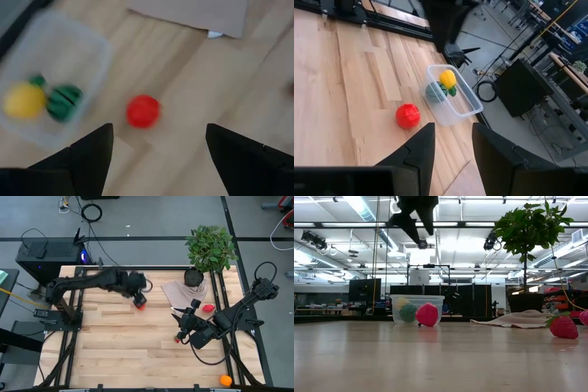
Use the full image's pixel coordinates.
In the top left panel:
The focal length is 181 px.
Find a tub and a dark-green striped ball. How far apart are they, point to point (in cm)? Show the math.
Tub: at (48, 72), depth: about 31.9 cm
Dark-green striped ball: at (64, 102), depth: about 27.2 cm
Offset across the image: about 7.3 cm
Depth offset = 31.9 - 27.2 = 4.7 cm
Distance = sqrt(offset across the image^2 + depth offset^2) = sqrt(7.3^2 + 4.7^2) = 8.7 cm
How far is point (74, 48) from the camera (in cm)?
32.2
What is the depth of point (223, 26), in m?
0.340
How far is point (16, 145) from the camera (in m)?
0.313
